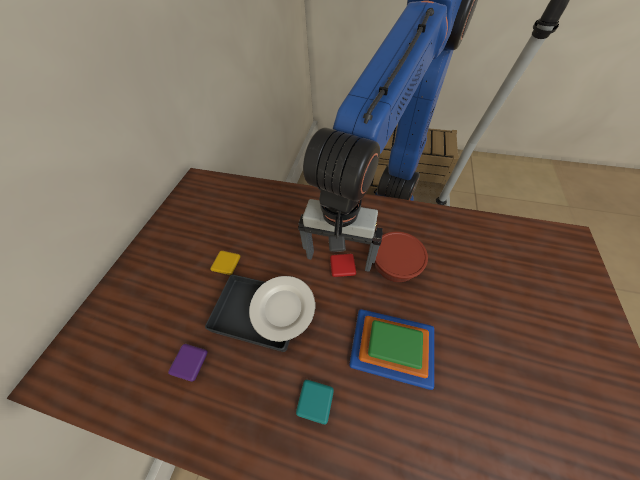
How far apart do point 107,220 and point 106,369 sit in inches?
13.69

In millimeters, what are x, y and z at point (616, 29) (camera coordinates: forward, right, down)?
(1307, 1582, -1123)

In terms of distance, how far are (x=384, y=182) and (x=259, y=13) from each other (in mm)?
942

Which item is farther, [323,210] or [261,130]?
[261,130]

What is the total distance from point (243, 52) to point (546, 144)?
7.230ft

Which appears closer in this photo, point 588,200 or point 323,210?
point 323,210

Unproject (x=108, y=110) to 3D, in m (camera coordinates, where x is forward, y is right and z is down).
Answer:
(0.573, -0.495, -0.303)

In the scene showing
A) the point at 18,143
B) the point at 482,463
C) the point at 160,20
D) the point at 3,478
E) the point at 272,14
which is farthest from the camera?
the point at 272,14

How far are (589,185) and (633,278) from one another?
2.465 feet

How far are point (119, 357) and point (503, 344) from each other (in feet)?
2.628

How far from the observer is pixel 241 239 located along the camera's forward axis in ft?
2.214

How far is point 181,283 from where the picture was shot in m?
0.609

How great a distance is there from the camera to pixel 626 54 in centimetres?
137.2

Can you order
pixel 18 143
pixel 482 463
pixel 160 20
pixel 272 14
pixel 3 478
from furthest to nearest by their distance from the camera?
pixel 272 14 → pixel 160 20 → pixel 3 478 → pixel 18 143 → pixel 482 463

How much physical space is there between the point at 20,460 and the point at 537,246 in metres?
1.288

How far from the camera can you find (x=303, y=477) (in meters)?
0.403

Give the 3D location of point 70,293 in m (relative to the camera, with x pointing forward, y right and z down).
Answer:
(0.565, -0.576, 0.124)

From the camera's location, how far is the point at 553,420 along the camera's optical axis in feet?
1.406

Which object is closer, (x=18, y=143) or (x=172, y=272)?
(x=18, y=143)

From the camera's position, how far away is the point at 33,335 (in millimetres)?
513

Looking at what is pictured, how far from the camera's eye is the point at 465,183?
1.842 m

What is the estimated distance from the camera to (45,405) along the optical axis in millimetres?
478

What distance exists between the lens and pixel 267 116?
1.336 meters
